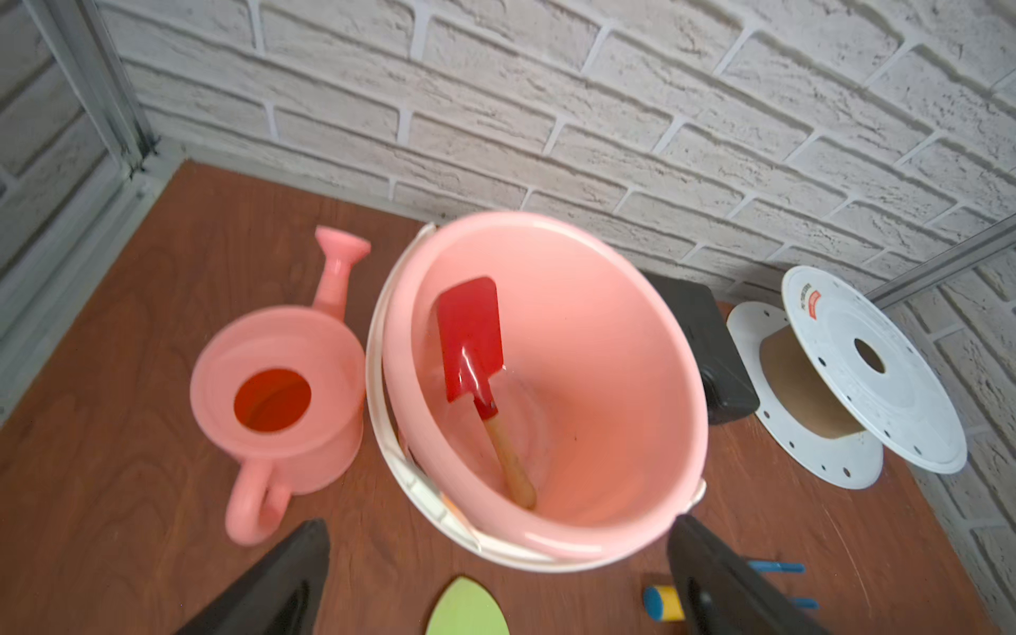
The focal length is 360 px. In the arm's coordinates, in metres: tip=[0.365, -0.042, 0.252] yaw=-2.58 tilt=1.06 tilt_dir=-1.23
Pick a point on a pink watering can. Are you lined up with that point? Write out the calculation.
Pink watering can: at (277, 380)
Spot straight below the gripper: (391, 551)
Offset right in the image ≈ -0.097 m
Offset up in the image ≈ 0.087 m
Image right, in the arm's axes = (cos(yaw), sin(yaw)) = (cos(-2.58), sin(-2.58)) = (-0.846, -0.533)
Image up, in the arm's axes = (-sin(yaw), cos(yaw)) = (0.533, -0.846)
Move = offset right * image right + offset up * image up = -0.097 * (-0.846, -0.533) + 0.087 * (0.533, -0.846) = (0.128, -0.022) m
New position = tip + move = (0.365, -0.042) + (0.128, -0.022) = (0.493, -0.064) m
Distance to move = sqrt(0.128^2 + (-0.022)^2) = 0.130 m
Lined up (within 0.02 m)? 0.130 >= 0.02, so no
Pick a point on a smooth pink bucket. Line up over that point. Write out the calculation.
Smooth pink bucket: at (598, 391)
Spot straight below the gripper: (391, 551)
Offset right in the image ≈ 0.155 m
Offset up in the image ≈ 0.115 m
Image right, in the arm's axes = (cos(yaw), sin(yaw)) = (cos(-2.58), sin(-2.58)) = (-0.846, -0.533)
Image up, in the arm's axes = (-sin(yaw), cos(yaw)) = (0.533, -0.846)
Move = offset right * image right + offset up * image up = 0.155 * (-0.846, -0.533) + 0.115 * (0.533, -0.846) = (-0.070, -0.180) m
New position = tip + move = (0.365, -0.042) + (-0.070, -0.180) = (0.295, -0.222) m
Distance to move = sqrt((-0.070)^2 + (-0.180)^2) = 0.193 m
Lined up before moving (within 0.02 m)? 0.193 >= 0.02, so no
